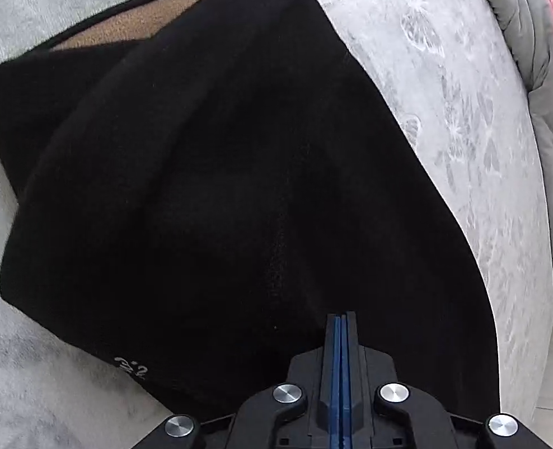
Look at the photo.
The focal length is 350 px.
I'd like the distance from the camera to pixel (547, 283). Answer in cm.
The camera is 94.9 centimeters from pixel (547, 283).
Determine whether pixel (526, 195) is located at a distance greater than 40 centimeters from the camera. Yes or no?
yes
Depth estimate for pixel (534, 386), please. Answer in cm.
I'd estimate 88.5 centimeters.
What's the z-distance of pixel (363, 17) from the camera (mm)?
Close to 250 millimeters.
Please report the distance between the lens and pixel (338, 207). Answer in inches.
Roughly 7.1 inches.
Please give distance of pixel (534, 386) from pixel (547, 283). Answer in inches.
Straight line: 15.3 inches.
